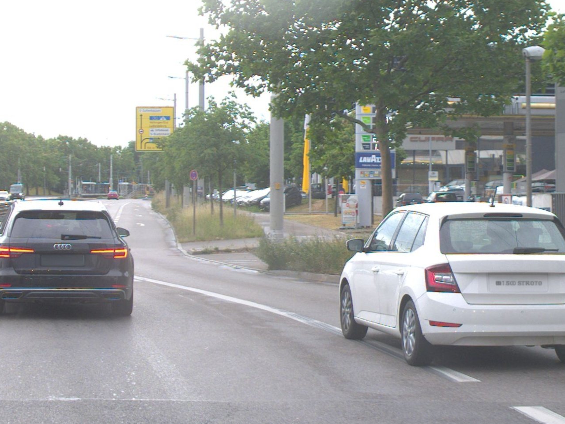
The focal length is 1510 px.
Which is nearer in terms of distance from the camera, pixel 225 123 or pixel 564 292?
pixel 564 292

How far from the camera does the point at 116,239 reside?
56.9ft

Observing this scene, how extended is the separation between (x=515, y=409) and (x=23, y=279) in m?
7.68

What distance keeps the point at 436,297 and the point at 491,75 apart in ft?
59.3

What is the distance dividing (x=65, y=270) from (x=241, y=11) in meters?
16.3

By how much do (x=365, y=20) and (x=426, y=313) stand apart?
50.6 feet

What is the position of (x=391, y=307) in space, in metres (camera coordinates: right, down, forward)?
(1.04, 0.91, 14.48)

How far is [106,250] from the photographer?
1724cm

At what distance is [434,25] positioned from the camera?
93.1ft

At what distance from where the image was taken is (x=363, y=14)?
27890 mm

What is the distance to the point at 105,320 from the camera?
1722cm

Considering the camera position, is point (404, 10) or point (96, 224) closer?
point (96, 224)

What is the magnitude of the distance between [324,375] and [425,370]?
1029mm

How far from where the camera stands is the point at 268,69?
3086 cm

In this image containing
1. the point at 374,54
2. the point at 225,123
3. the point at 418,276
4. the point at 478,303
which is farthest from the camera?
the point at 225,123

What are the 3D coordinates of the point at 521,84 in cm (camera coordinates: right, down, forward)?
(479, -254, 3029)

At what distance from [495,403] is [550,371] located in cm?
201

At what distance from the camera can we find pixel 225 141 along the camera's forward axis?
61.7 m

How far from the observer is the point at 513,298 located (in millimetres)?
12460

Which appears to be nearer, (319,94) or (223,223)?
(319,94)

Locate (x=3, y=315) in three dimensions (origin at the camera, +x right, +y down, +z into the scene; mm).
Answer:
(-3193, 1177, 17292)

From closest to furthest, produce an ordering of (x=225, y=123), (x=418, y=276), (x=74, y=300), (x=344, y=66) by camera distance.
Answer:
(x=418, y=276), (x=74, y=300), (x=344, y=66), (x=225, y=123)

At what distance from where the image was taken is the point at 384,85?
97.7ft
